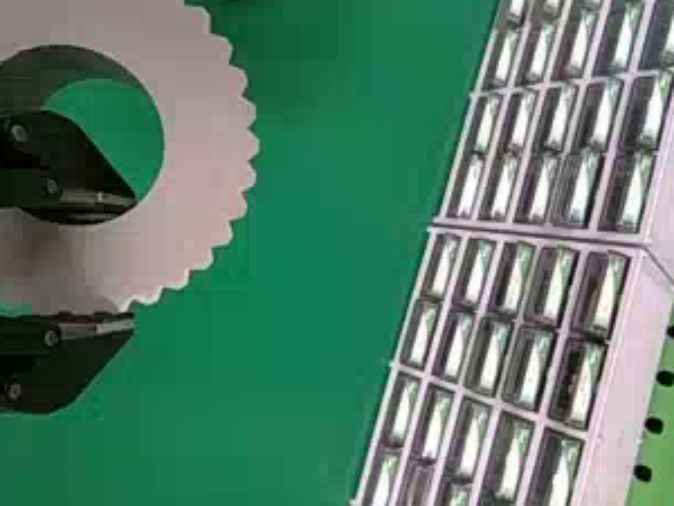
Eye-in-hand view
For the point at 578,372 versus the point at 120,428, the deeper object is the point at 578,372.
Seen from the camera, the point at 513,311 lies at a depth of 46.7 centimeters.
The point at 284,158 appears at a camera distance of 41.9 centimeters.
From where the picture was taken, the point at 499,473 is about 43.5 centimeters away.
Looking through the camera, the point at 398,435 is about 51.7 centimeters away.
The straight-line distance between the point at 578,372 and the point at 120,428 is 37.3 centimeters.
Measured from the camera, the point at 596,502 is 42.3 centimeters away.
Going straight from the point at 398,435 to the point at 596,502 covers 19.0 centimeters.
